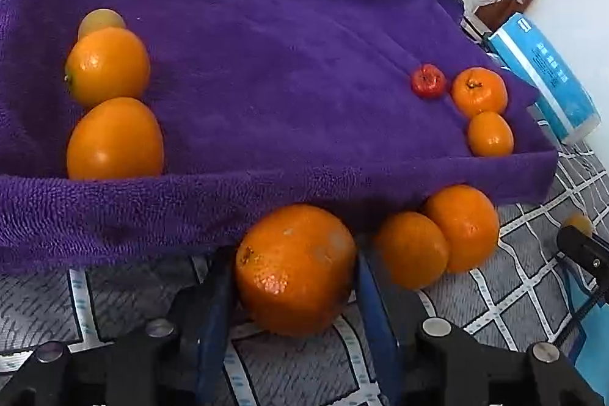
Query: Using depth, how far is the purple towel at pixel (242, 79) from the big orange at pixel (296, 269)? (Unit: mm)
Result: 113 mm
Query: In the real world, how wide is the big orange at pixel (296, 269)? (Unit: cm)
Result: 3.5 cm
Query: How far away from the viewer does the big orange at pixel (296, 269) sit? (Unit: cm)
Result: 9.9 cm
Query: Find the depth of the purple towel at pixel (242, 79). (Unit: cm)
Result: 18.4 cm
